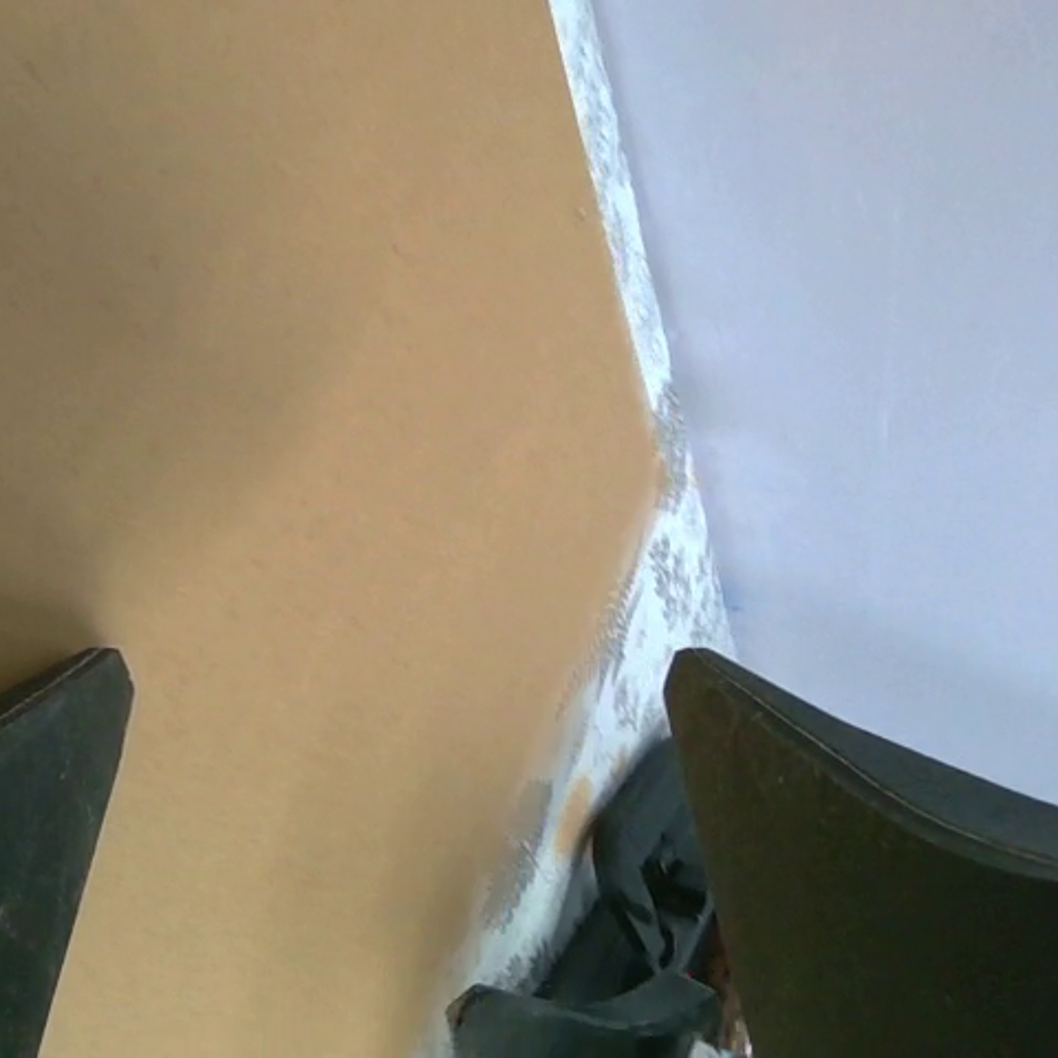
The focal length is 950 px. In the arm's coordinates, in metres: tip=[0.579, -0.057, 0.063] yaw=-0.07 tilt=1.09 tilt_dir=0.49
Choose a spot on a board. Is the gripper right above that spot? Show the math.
Board: at (25, 331)
Going straight down, the gripper lands at: (190, 594)
Gap right in the picture ≈ -0.027 m
Gap up in the picture ≈ 0.051 m
Picture right, in the arm's axes = (cos(yaw), sin(yaw)) = (cos(-0.07), sin(-0.07)) = (0.998, -0.070)
Picture up, in the arm's axes = (-sin(yaw), cos(yaw)) = (0.070, 0.998)
Move = gap right · picture right + gap up · picture up = -0.027 · (0.998, -0.070) + 0.051 · (0.070, 0.998) = (-0.023, 0.053) m
New position = tip + move = (0.579, -0.057) + (-0.023, 0.053) = (0.556, -0.004) m
Distance to move = √((-0.023)² + 0.053²) = 0.058 m
Lined up (within 0.02 m)? 0.058 ≥ 0.02, so no
